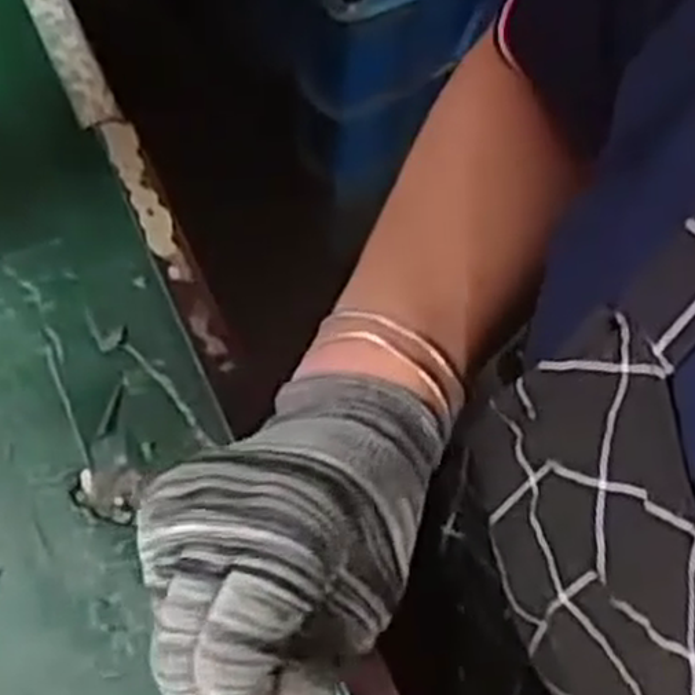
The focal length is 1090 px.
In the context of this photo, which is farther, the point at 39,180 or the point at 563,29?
the point at 39,180

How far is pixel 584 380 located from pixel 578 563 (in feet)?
0.170

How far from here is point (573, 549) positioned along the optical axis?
12.07 inches

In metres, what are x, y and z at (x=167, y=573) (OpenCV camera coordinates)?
(-0.052, 0.065, 0.310)

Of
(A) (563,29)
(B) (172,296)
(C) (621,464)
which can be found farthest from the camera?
(B) (172,296)

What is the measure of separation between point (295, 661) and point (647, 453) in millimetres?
114

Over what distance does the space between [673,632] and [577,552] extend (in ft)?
0.127

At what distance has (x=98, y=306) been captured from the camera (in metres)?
0.480

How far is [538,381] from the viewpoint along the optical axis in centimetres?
31.8

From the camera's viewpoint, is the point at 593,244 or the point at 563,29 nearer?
the point at 593,244

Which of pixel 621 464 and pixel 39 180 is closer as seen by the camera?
pixel 621 464

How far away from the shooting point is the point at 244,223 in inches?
52.89

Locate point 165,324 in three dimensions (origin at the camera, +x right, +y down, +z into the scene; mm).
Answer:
(-79, -9, 476)

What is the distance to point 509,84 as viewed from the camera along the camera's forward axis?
423mm

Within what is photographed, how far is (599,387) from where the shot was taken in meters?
0.299

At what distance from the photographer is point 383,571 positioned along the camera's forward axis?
0.317m

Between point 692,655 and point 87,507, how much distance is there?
265 millimetres

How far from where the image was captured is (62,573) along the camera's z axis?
438 millimetres

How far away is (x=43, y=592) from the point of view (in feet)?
1.424

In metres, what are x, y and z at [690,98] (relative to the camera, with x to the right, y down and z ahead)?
(0.087, -0.063, 0.282)

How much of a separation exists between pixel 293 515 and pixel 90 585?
177mm

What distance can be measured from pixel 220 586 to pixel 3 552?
7.19 inches

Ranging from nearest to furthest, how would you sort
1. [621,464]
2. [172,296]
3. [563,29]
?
[621,464] < [563,29] < [172,296]
